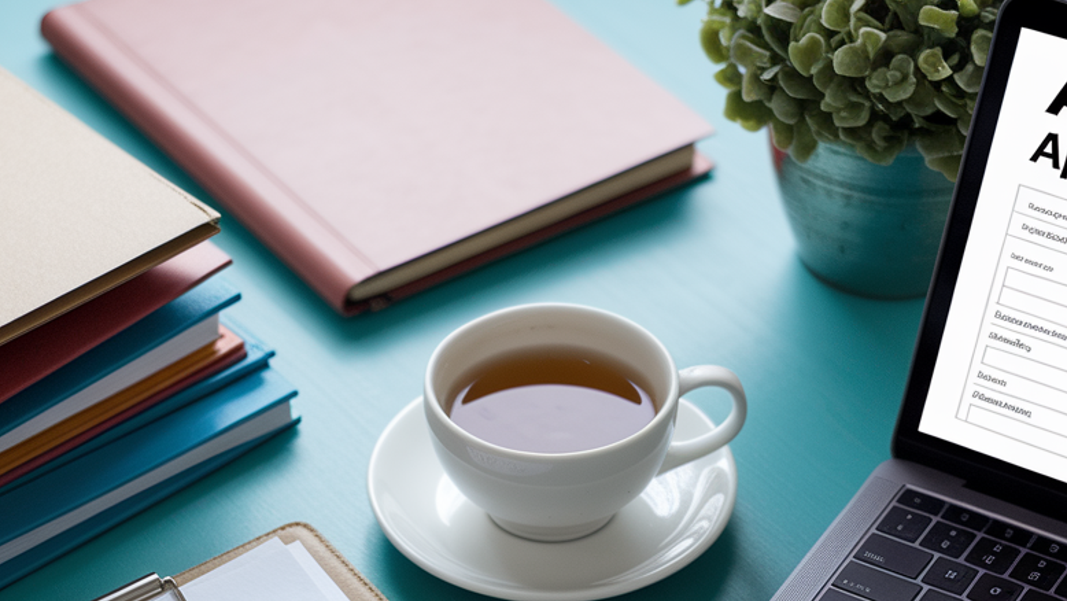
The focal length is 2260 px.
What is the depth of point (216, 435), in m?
0.91
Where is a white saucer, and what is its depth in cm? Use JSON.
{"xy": [539, 564], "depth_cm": 86.6}
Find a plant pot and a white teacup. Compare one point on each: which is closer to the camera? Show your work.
Plant pot: pixel (866, 217), depth: about 96.5 cm
White teacup: pixel (565, 472), depth: about 82.9 cm
Comparison: 82.9 < 96.5
Answer: white teacup
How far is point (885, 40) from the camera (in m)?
0.89
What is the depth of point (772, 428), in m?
0.94
